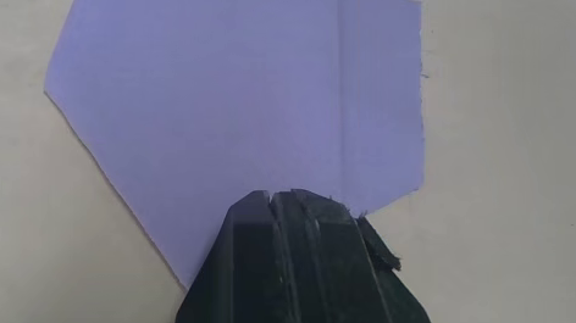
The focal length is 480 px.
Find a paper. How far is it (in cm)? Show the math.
Position in the image: (206, 92)
Opposite edges: (45, 84), (421, 143)
Apparent size = √((421 - 45)² + (143 - 84)²) = 381 px
True size ≈ 8.3 cm
Distance from the camera = focal length × true size / apparent size = 480 × 8.3 / 381 = 10.5 cm
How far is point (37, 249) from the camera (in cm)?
8.6
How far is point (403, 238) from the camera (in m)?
0.100
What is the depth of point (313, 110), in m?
0.105
